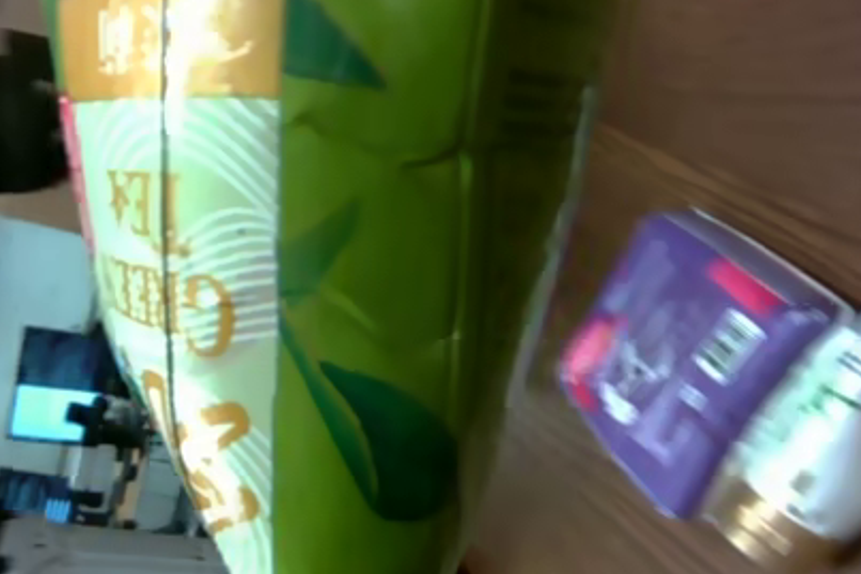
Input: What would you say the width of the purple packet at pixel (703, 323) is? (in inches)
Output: about 5.2 in
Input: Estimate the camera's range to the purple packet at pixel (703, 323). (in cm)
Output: about 34.4 cm
